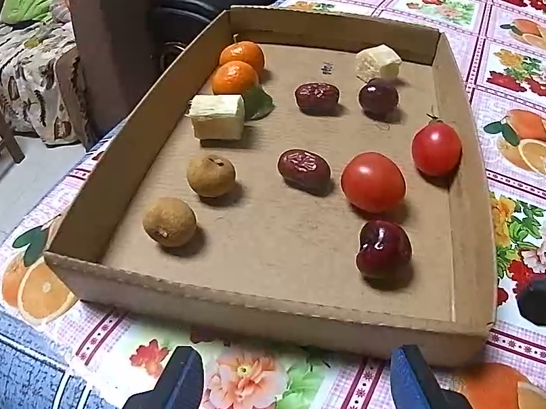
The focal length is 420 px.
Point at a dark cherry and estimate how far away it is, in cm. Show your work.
Location: (382, 240)
Endpoints: (383, 220), (383, 277)
Span in pixels = 277 − 220 = 57 px
Physical span ≈ 2.8 cm
Distance = focal length × physical span / span in pixels = 420 × 2.8 / 57 = 20.6 cm
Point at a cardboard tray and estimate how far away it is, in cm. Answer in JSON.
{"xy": [265, 268], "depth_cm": 21.4}
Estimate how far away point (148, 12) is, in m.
1.247
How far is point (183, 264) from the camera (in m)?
0.216
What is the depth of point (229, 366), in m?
0.184
